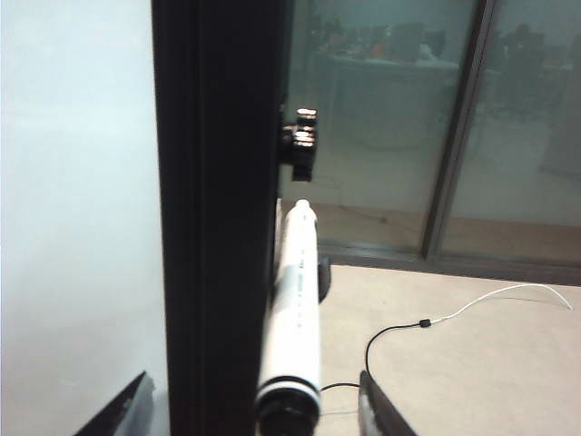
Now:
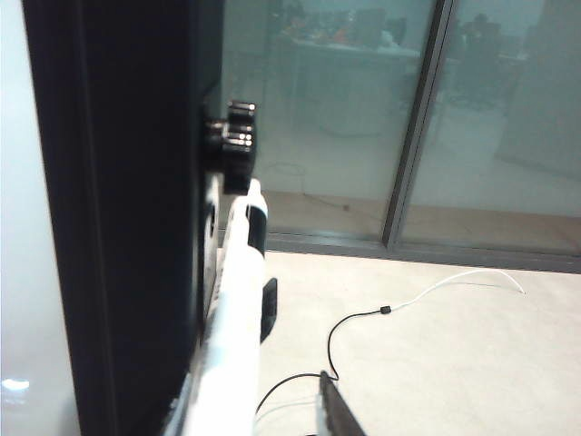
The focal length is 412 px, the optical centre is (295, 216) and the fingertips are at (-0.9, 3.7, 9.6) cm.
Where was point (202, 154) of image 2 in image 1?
[278, 149]
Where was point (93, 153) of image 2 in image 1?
[200, 145]
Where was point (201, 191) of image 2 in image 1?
[276, 178]
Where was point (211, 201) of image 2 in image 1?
[281, 188]
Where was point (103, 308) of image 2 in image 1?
[198, 265]
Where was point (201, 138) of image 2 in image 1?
[278, 136]
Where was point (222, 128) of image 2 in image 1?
[292, 129]
